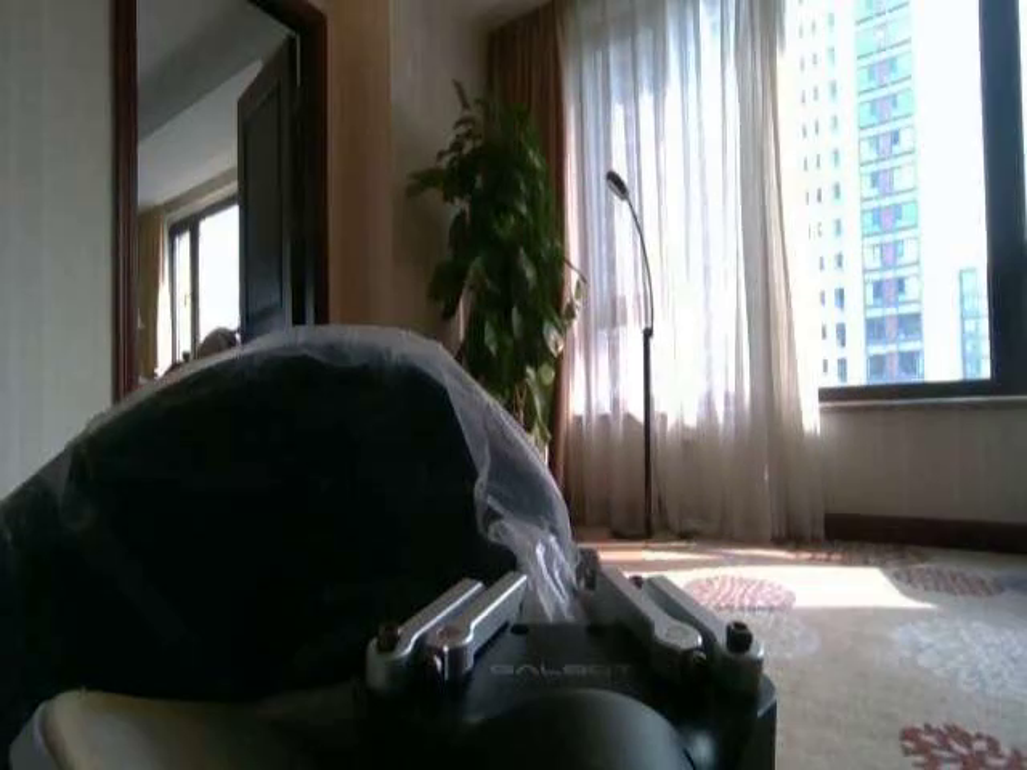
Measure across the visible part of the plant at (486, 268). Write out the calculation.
Actual size ≈ 63.4 cm
Opposite edges: (430, 285), (562, 246)
Size in pixels = sqrt((562 - 430)^2 + (285 - 246)^2) = 138 px
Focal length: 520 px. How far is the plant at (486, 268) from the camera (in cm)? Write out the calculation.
Distance = focal length * actual size / size in pixels = 520 * 63.4 / 138 = 238.9 cm
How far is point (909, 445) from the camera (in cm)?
224.8
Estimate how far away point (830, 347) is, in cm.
252.3
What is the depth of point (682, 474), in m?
2.676
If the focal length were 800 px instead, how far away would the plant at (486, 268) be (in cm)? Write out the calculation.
Distance = focal length * actual size / size in pixels = 800 * 63.4 / 138 = 367.5 cm
